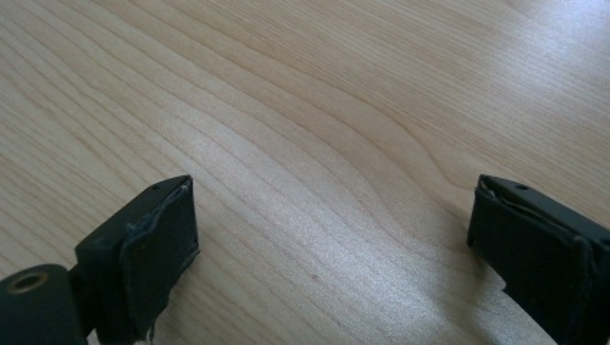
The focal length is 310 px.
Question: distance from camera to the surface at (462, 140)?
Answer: ~120 millimeters

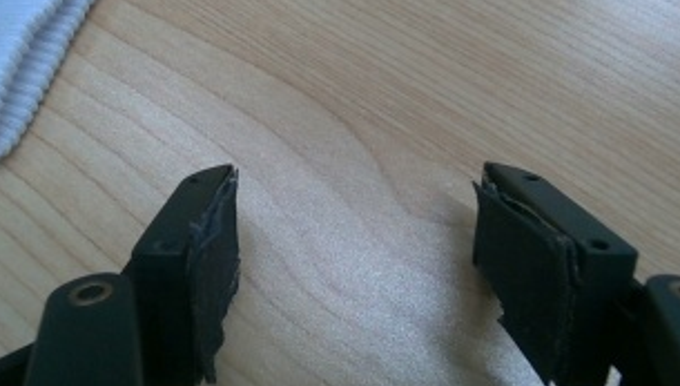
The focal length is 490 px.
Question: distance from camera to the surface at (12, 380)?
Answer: ~60 millimeters

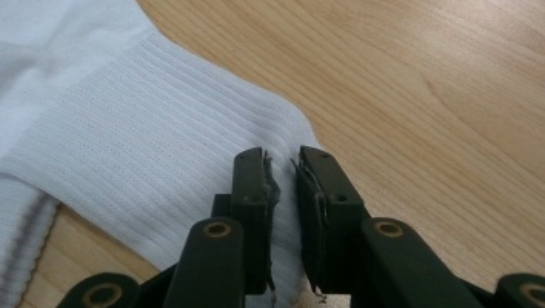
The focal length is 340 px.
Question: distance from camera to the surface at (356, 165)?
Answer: ~125 millimeters

